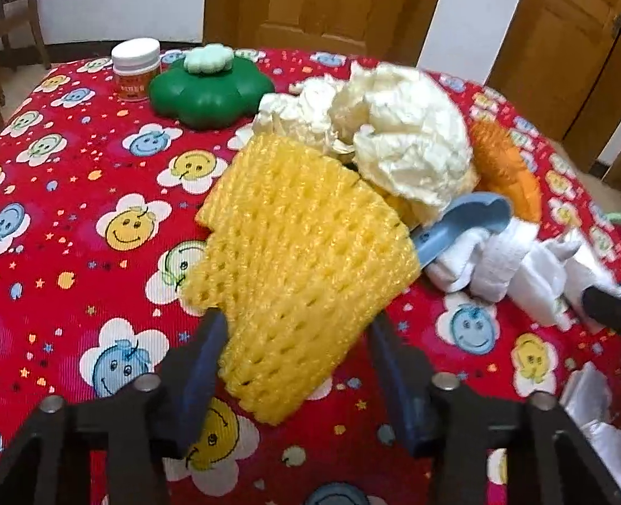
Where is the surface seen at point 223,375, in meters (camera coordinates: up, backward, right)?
(-0.042, -0.108, -0.029)

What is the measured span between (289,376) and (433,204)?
8.1 centimetres

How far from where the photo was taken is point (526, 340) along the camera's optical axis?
0.501ft

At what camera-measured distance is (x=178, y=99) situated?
20.6 centimetres

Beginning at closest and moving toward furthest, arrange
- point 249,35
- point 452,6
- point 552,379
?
1. point 552,379
2. point 452,6
3. point 249,35

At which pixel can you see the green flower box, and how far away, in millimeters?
[210,94], 207 millimeters

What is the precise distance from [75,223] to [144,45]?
15.6 centimetres

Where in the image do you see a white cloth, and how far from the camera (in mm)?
(499, 267), 143 mm

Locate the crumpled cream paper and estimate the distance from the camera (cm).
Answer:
(405, 133), 11.6 cm

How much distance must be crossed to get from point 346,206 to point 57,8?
203.4cm

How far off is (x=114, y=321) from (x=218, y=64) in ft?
0.61

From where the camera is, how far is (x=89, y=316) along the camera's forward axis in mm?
125

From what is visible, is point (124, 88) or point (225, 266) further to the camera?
point (124, 88)

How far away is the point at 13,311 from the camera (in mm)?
113

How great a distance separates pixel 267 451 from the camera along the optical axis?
0.358 feet

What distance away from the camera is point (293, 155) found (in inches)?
4.78

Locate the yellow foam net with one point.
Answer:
(299, 250)

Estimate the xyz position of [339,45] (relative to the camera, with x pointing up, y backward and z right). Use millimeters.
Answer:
(1011, -1459, 150)

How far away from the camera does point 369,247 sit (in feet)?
0.36

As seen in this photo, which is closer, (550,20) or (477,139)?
(477,139)

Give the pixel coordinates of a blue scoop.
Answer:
(466, 222)

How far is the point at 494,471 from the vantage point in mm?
109
